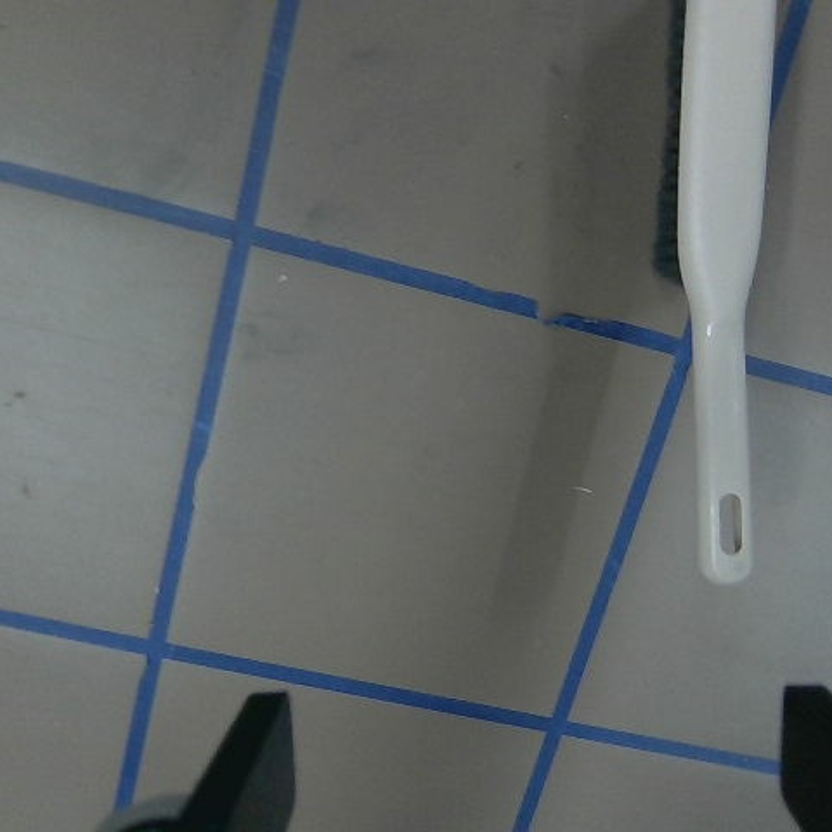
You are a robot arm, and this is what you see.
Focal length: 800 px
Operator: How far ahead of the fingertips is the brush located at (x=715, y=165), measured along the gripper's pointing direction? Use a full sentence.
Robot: The along-axis distance from the fingertips to the brush located at (x=715, y=165) works out to 21 cm.
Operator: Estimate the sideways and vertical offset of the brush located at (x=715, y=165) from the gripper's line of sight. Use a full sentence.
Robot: Lining the jaws up with the brush located at (x=715, y=165) requires a translation of 10 cm to the right and 15 cm up.
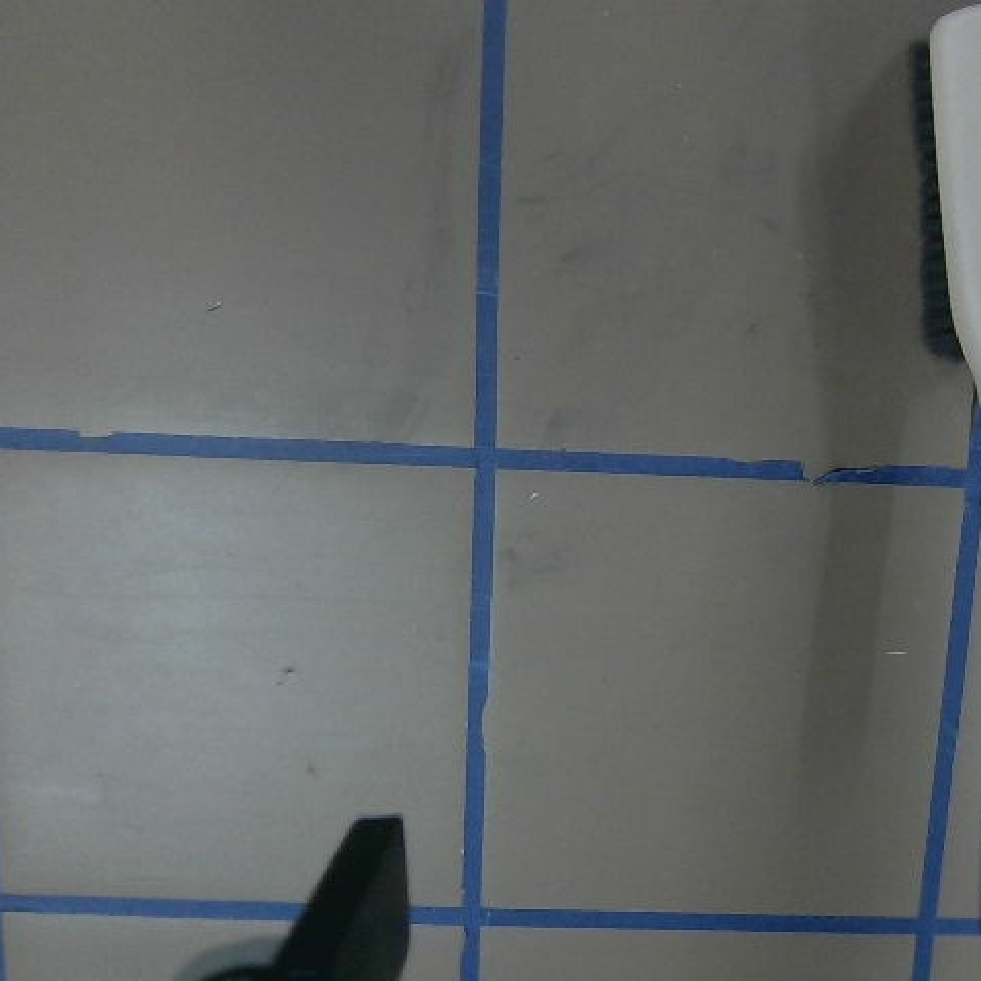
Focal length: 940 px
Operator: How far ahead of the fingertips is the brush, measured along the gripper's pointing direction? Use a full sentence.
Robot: The along-axis distance from the fingertips to the brush works out to 25 cm.
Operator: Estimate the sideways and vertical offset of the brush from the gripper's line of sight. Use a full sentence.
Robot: Lining the jaws up with the brush requires a translation of 14 cm to the right and 13 cm up.
